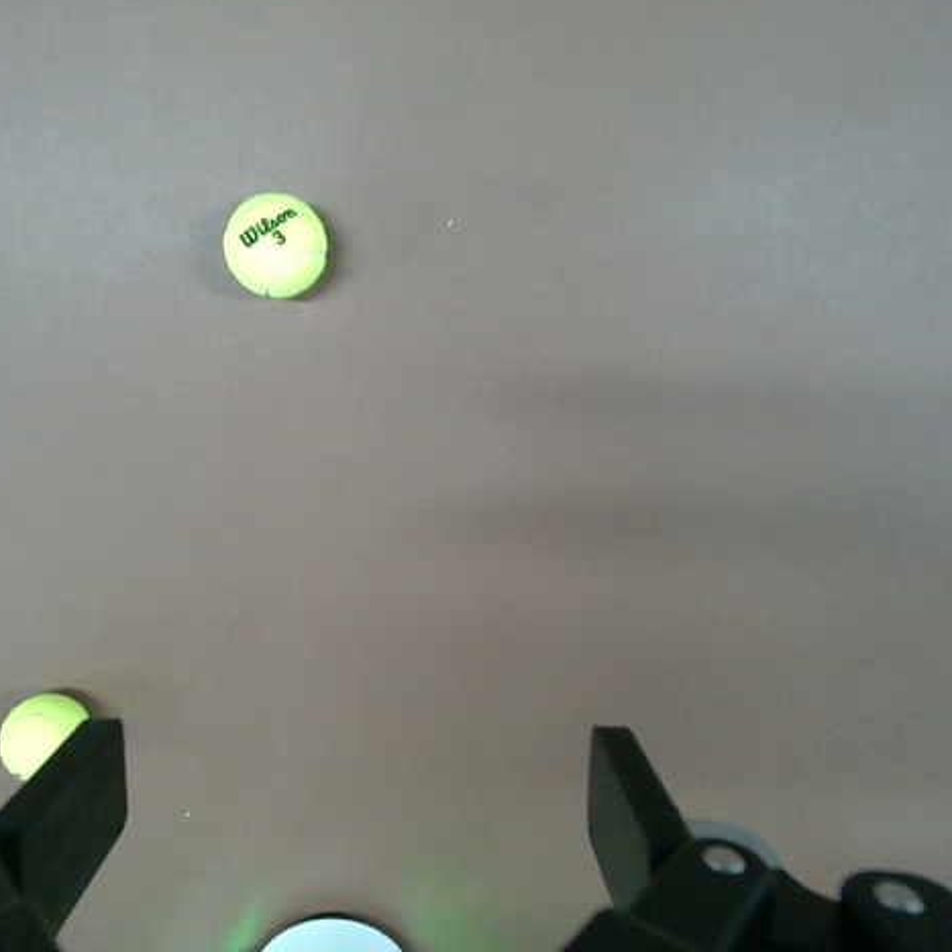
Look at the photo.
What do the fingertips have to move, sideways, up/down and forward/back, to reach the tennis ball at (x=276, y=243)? 0.075 m left; 0.178 m up; 0.361 m forward.
